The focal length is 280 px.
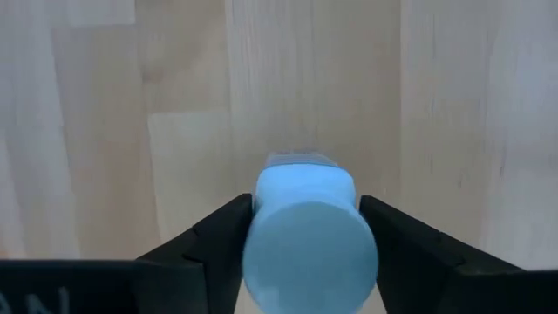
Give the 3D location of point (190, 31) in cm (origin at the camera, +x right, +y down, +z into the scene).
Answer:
(-4.9, -6.8, 15.0)

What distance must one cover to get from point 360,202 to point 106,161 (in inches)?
5.51

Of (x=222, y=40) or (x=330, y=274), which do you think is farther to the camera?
(x=222, y=40)

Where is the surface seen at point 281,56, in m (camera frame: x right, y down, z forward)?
(0.000, -0.056, 0.151)

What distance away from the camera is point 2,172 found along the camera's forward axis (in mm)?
159

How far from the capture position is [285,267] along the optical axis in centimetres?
7.7

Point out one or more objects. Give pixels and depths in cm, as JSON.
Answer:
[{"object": "white bottle", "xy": [307, 235], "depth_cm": 7.7}]

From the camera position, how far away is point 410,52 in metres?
0.15

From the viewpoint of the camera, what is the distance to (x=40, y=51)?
15.1cm

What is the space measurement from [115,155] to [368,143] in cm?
14.2

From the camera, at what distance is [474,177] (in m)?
0.16

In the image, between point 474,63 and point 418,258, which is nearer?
point 418,258

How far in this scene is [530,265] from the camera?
0.17 meters

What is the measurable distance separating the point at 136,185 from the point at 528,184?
0.22 m

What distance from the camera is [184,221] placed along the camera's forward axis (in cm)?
16.3

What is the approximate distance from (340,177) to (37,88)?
170 millimetres

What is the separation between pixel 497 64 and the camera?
0.495 ft
